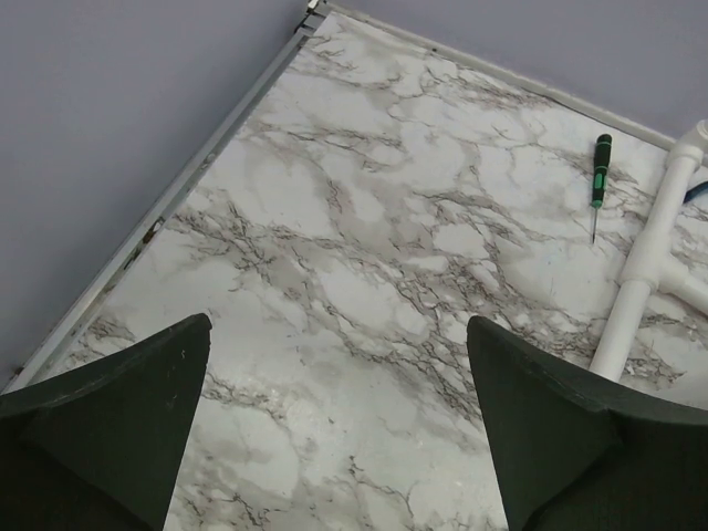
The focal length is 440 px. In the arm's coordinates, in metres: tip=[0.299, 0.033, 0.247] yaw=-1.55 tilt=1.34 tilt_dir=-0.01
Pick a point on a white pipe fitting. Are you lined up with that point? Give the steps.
White pipe fitting: at (653, 270)
Spot straight below the gripper: (309, 419)
Offset right in the image ≈ 0.328 m
Offset up in the image ≈ 0.140 m
Image right, in the arm's axes = (cos(yaw), sin(yaw)) = (cos(-1.55), sin(-1.55)) = (0.021, -1.000)
Image up, in the arm's axes = (-sin(yaw), cos(yaw)) = (1.000, 0.021)
Move = offset right · image right + offset up · image up = 0.328 · (0.021, -1.000) + 0.140 · (1.000, 0.021) = (0.147, -0.325) m
New position = tip + move = (0.299, 0.033) + (0.147, -0.325) = (0.446, -0.292) m
Distance to move = √(0.147² + (-0.325)²) = 0.357 m
Lined up (within 0.02 m)? 0.357 ≥ 0.02, so no
